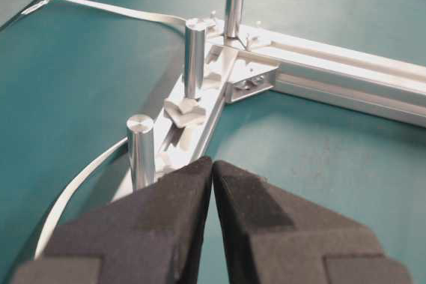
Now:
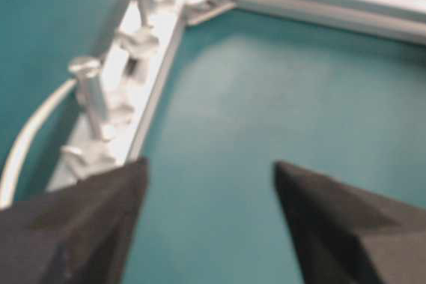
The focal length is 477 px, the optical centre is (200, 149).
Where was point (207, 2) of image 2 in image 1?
[247, 82]
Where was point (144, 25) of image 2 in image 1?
[188, 98]
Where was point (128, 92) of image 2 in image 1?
[170, 157]
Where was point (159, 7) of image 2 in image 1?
[204, 83]
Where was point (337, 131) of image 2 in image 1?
[371, 209]
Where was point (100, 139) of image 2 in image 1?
hidden
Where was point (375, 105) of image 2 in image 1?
[408, 186]
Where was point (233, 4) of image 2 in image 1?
[270, 85]
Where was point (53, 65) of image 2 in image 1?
[97, 131]
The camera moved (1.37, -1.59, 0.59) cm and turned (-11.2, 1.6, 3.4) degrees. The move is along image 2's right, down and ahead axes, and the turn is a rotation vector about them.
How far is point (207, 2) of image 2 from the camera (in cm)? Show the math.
Same point in image 1: (247, 82)
Lens distortion: small
Corrected for the turn = (247, 82) rotated by (11.2, -1.6, -3.4) degrees = (228, -19)
Shift in x = 228 - 207 = 21 px
Pixels from centre = 228 - 200 = 28 px
Depth = (focal length * move right - pixels from centre * move ahead) / shift = (477 * 1.37 - 28 * 0.59) / 21 = (653.49 - 16.52) / 21 = 636.97 / 21 = 30.3 cm
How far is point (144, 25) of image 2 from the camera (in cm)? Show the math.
Same point in image 1: (188, 98)
Lens distortion: small
Corrected for the turn = (188, 98) rotated by (11.2, -1.6, -3.4) degrees = (168, 2)
Shift in x = 168 - 144 = 24 px
Pixels from centre = 168 - 200 = -32 px
Depth = (focal length * move right - pixels from centre * move ahead) / shift = (477 * 1.37 - (-32) * 0.59) / 24 = (653.49 - (-18.88)) / 24 = 672.37 / 24 = 28.0 cm
